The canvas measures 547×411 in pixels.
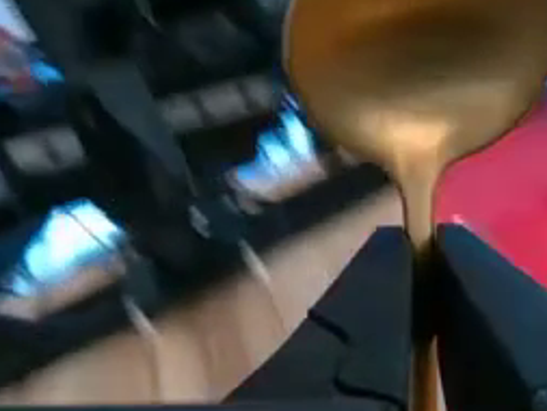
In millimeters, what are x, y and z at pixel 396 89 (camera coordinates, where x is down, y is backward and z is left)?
(-19, -111, -20)

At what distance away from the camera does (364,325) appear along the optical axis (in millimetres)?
72

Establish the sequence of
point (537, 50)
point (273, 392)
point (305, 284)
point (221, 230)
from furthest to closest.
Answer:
point (221, 230) > point (305, 284) > point (537, 50) > point (273, 392)

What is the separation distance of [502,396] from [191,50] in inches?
10.16

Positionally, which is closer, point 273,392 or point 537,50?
point 273,392

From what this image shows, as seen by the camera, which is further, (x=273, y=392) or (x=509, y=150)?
(x=509, y=150)

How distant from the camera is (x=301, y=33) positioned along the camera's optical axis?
0.368 ft

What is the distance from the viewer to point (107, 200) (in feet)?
1.048

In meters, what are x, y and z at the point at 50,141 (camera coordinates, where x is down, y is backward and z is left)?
(-0.028, -0.304, 0.092)

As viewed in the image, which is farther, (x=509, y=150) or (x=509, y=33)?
(x=509, y=150)

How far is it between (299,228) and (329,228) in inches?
1.08

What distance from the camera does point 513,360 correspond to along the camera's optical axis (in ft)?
0.210

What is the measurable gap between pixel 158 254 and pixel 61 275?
0.196 metres

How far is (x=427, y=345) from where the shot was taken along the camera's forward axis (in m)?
0.093

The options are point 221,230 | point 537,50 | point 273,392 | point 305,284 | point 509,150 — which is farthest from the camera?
point 221,230

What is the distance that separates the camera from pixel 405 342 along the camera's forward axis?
0.223ft

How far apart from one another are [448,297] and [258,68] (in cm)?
23.3

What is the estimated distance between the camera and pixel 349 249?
0.594 m

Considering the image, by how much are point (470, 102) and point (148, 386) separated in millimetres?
486

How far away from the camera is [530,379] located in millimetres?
61

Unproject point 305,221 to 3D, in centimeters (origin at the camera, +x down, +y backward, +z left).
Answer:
(1.4, -64.3, -3.1)

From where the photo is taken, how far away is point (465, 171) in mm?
510

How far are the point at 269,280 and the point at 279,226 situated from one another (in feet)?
0.204
